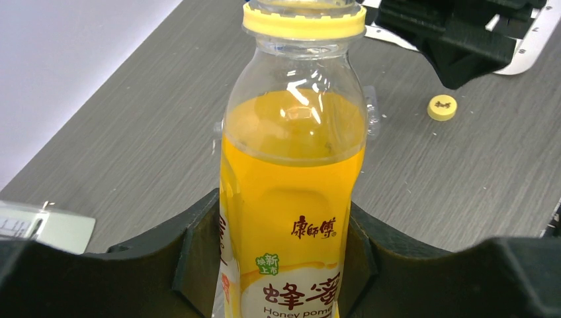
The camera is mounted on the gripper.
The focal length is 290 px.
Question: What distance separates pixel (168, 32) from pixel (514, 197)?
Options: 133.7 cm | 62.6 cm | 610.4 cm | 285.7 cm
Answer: 62.6 cm

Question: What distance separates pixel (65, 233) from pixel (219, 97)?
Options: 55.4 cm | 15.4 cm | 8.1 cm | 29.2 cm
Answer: 29.2 cm

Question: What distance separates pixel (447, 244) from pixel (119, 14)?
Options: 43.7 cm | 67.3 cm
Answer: 67.3 cm

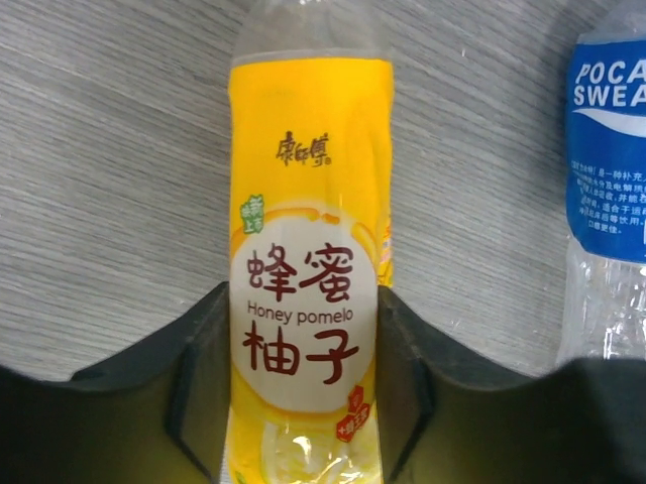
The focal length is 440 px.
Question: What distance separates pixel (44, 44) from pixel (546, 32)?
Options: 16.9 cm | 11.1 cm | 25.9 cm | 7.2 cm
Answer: 16.9 cm

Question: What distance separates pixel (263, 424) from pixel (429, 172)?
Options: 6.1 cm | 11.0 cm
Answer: 11.0 cm

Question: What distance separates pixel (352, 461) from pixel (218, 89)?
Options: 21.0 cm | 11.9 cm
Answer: 11.9 cm

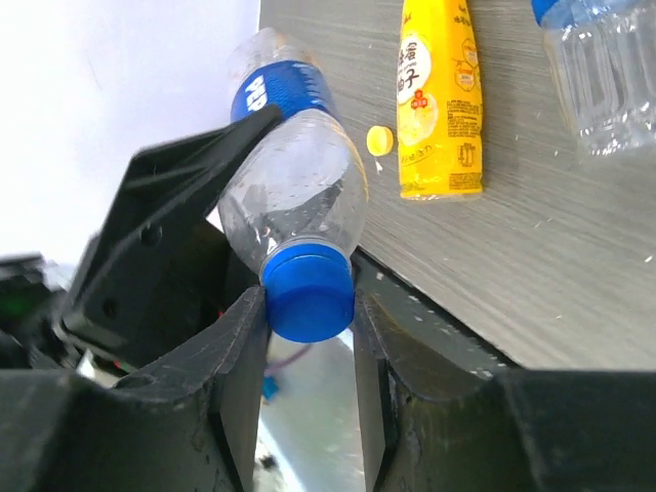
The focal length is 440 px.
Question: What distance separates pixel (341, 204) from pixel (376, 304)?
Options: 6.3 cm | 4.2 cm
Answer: 6.3 cm

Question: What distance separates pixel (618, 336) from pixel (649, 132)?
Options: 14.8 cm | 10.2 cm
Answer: 14.8 cm

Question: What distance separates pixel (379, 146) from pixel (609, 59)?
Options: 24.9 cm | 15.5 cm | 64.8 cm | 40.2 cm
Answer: 24.9 cm

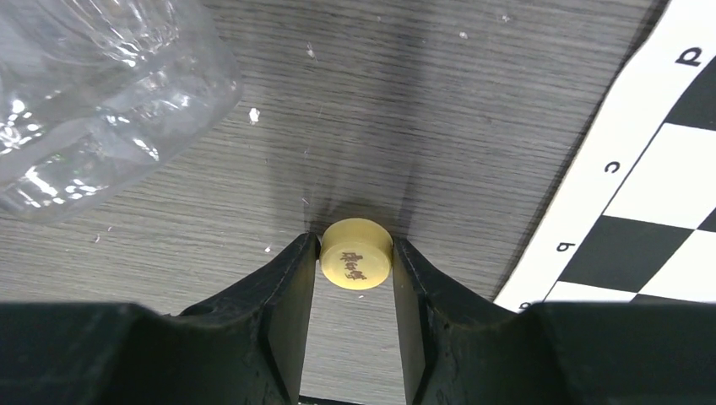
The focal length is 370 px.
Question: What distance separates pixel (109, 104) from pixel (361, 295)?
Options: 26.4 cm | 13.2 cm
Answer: 13.2 cm

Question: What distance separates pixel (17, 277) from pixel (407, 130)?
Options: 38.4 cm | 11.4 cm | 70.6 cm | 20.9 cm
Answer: 20.9 cm

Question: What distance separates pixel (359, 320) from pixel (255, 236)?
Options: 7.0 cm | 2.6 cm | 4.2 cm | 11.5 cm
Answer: 7.0 cm

